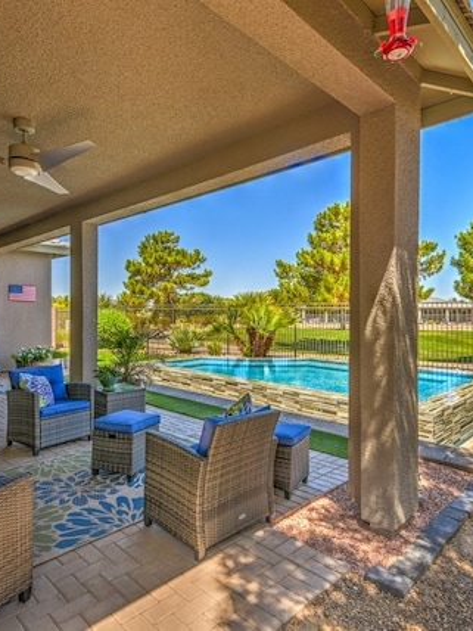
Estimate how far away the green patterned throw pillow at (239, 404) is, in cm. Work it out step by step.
Edge pixels: (226, 415), (250, 394)
Real span ≈ 23.8 cm
Span in pixels = √((250 − 226)² + (415 − 394)²) = 32 px
Focal length ≈ 420 px
Depth = focal length × real span / span in pixels = 420 × 23.8 / 32 = 312.4 cm
